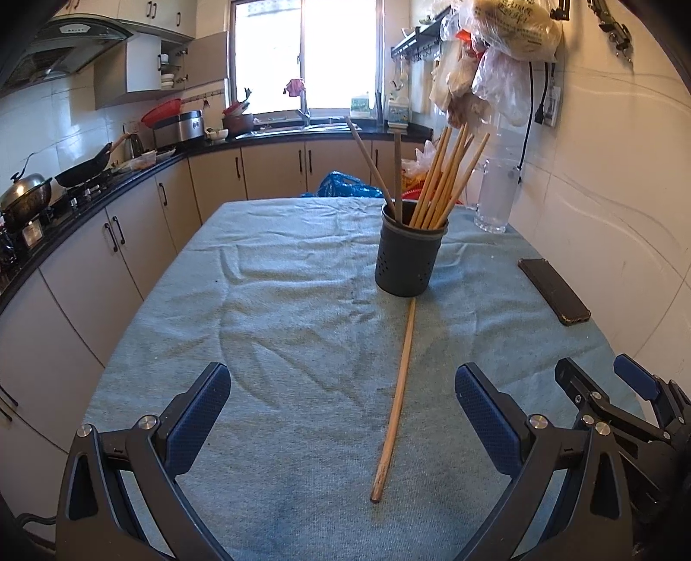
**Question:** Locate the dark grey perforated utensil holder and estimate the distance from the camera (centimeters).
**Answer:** (409, 257), 29.7 cm

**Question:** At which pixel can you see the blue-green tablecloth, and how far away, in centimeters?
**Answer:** (281, 302), 32.1 cm

